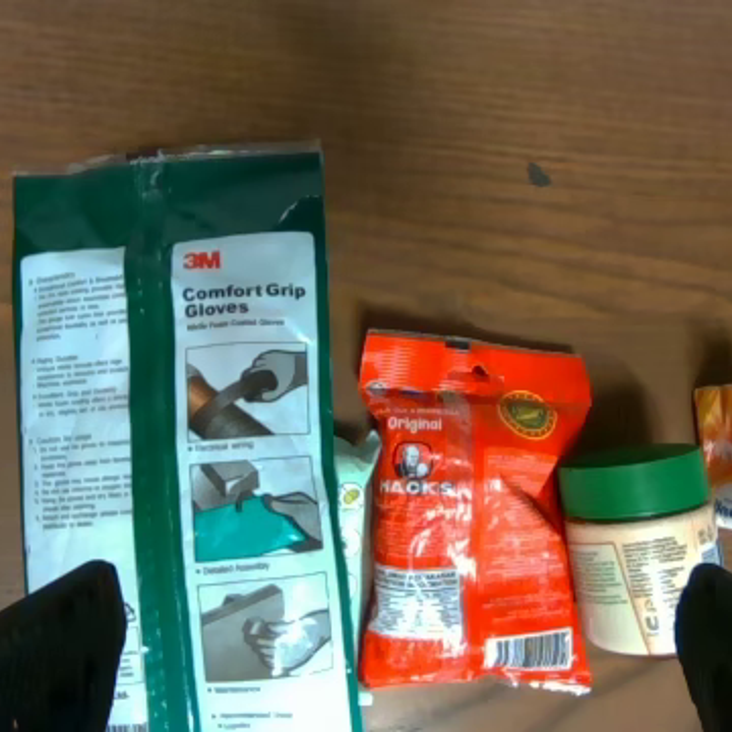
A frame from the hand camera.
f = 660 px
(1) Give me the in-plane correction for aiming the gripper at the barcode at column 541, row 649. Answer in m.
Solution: 0.067 metres to the right, 0.174 metres down
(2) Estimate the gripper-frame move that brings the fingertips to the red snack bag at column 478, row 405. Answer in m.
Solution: 0.038 metres to the right, 0.077 metres down, 0.193 metres forward
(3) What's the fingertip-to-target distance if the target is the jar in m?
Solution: 0.213 metres
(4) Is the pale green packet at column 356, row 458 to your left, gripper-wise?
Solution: yes
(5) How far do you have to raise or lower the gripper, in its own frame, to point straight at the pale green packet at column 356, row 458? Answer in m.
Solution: 0.092 metres down
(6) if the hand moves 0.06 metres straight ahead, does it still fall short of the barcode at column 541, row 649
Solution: yes
